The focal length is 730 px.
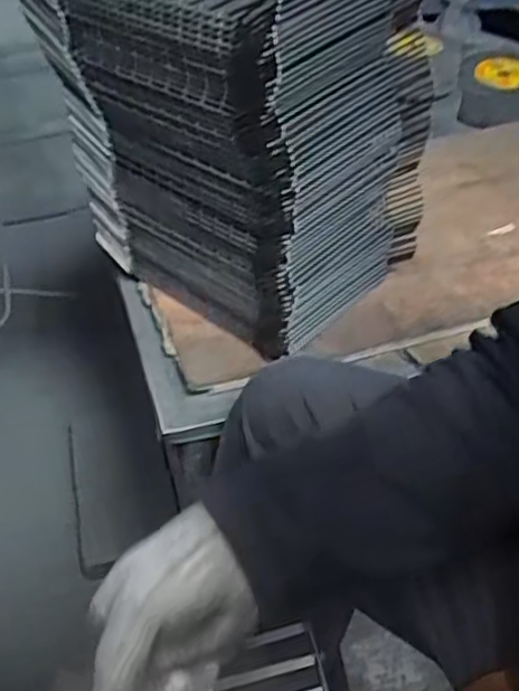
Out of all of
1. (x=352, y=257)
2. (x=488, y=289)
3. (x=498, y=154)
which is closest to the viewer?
(x=352, y=257)

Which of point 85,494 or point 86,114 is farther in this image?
point 85,494

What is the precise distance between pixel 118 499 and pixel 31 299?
375 mm

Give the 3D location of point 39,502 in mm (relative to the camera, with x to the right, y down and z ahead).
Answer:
(-365, 262, 1196)

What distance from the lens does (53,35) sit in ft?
2.189

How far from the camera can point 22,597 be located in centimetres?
110.7

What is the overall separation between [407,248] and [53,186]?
3.691 feet

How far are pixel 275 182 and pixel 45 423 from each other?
2.522 feet

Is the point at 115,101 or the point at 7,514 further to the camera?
the point at 7,514

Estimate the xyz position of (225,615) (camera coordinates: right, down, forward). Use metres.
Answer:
(-0.020, 0.155, 0.407)

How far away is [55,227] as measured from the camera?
174.7cm

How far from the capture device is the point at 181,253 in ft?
2.495

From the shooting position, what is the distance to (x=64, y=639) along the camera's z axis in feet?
3.583

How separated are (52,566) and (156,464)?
24.6 centimetres

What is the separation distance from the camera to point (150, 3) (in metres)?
0.607

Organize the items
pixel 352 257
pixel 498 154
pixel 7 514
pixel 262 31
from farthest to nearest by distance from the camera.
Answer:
pixel 7 514 → pixel 498 154 → pixel 352 257 → pixel 262 31

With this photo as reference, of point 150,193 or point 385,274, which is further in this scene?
point 385,274

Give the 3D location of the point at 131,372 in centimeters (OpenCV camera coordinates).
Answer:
(-22.7, 5.0, 129.1)

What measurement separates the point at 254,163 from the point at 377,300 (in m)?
0.256

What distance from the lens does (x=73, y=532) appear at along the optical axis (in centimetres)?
119.1

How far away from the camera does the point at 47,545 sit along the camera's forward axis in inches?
46.01

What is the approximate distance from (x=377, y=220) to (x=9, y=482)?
0.766 meters

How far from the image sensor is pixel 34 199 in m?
1.706
